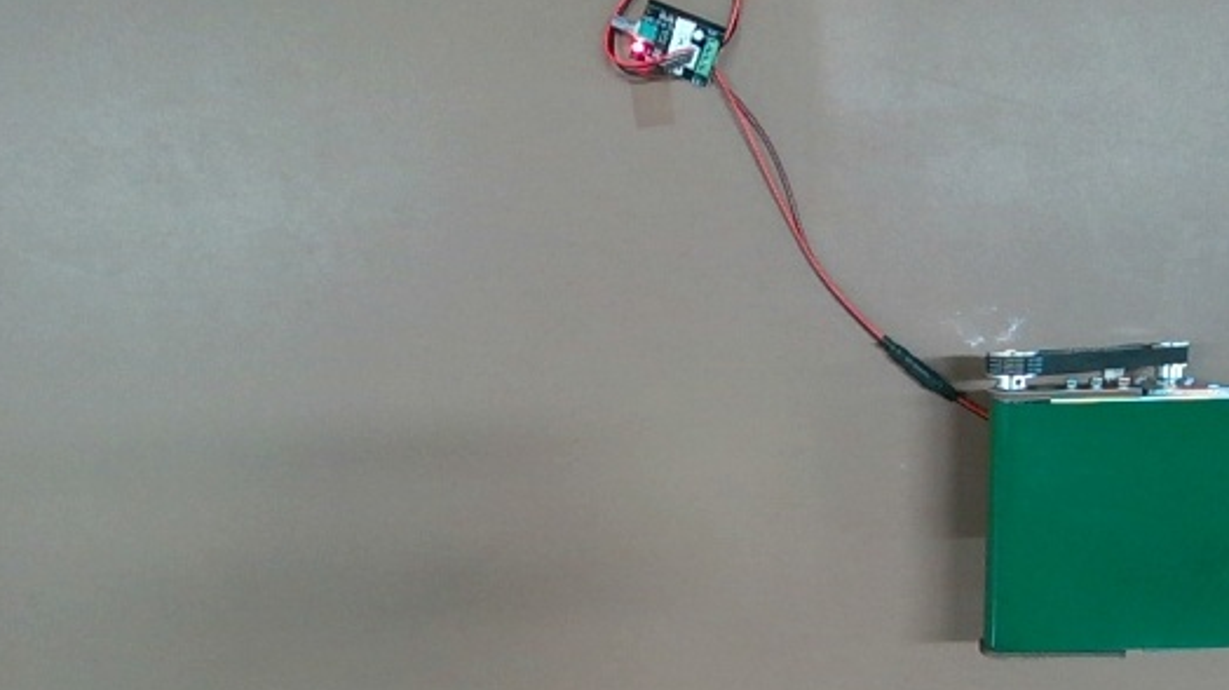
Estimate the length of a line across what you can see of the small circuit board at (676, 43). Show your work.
Physical size ≈ 4.8 cm
Edges: (639, 29), (716, 58)
Size in the image = √((716 - 639)² + (58 - 29)²) = 82 px
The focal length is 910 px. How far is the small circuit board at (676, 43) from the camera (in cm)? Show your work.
Depth = focal length · physical size / size in the image = 910 · 4.8 / 82 = 53.3 cm
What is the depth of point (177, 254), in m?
0.58
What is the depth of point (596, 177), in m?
0.56
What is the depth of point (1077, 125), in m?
0.54
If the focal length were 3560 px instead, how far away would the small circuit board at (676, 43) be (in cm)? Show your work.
Depth = focal length · physical size / size in the image = 3560 · 4.8 / 82 = 208.4 cm
